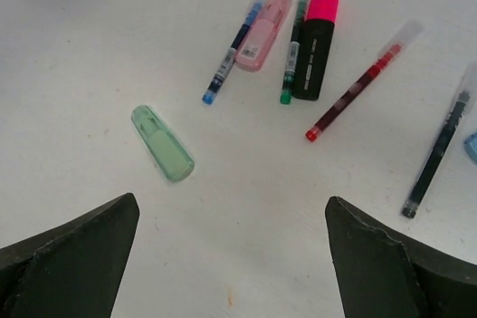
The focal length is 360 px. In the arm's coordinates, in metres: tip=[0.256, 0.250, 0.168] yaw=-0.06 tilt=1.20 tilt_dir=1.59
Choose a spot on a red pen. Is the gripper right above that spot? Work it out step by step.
Red pen: at (411, 29)
Where the gripper would land: (276, 240)
Offset right in the picture ≈ 0.125 m
Offset up in the picture ≈ 0.181 m
Picture right, in the arm's axes = (cos(yaw), sin(yaw)) = (cos(-0.06), sin(-0.06)) = (0.998, -0.060)
Picture up, in the arm's axes = (-sin(yaw), cos(yaw)) = (0.060, 0.998)
Move = offset right · picture right + offset up · picture up = 0.125 · (0.998, -0.060) + 0.181 · (0.060, 0.998) = (0.136, 0.173) m
Target = tip + move = (0.256, 0.250) + (0.136, 0.173) = (0.392, 0.423) m
Length of the move = √(0.136² + 0.173²) = 0.220 m
Lined up (within 0.02 m)? 0.220 ≥ 0.02, so no
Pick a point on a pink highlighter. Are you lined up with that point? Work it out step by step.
Pink highlighter: at (256, 46)
Where the gripper would land: (276, 240)
Offset right in the picture ≈ -0.012 m
Offset up in the picture ≈ 0.174 m
Picture right, in the arm's axes = (cos(yaw), sin(yaw)) = (cos(-0.06), sin(-0.06)) = (0.998, -0.060)
Picture up, in the arm's axes = (-sin(yaw), cos(yaw)) = (0.060, 0.998)
Move = offset right · picture right + offset up · picture up = -0.012 · (0.998, -0.060) + 0.174 · (0.060, 0.998) = (-0.002, 0.174) m
Target = tip + move = (0.256, 0.250) + (-0.002, 0.174) = (0.254, 0.424) m
Length of the move = √((-0.002)² + 0.174²) = 0.174 m
Lined up (within 0.02 m)? 0.174 ≥ 0.02, so no
